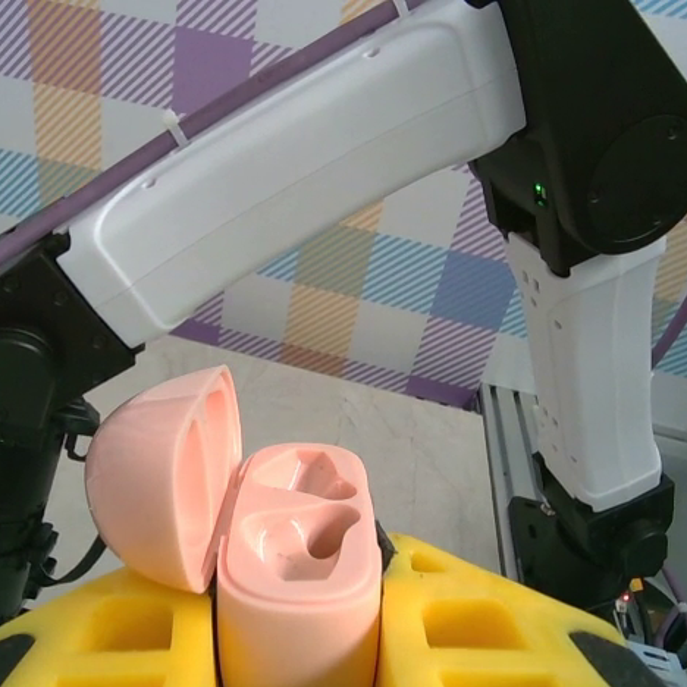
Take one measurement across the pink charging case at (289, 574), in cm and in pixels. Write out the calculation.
Physical span: about 4.5 cm
Endpoints: (147, 392), (372, 679)
Apparent span = sqrt((372 - 147)^2 + (679 - 392)^2) = 365 px
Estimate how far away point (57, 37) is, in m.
0.655
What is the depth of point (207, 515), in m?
0.076
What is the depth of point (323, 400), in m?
0.658
